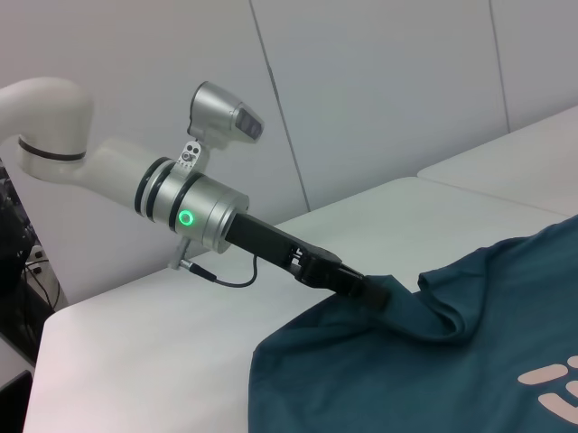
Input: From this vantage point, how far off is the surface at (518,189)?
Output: roughly 708 mm
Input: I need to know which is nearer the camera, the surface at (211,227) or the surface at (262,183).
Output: the surface at (211,227)
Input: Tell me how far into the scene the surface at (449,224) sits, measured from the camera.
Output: roughly 673 mm
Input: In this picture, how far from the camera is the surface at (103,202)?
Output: roughly 816 mm
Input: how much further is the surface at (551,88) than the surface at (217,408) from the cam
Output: roughly 518 mm
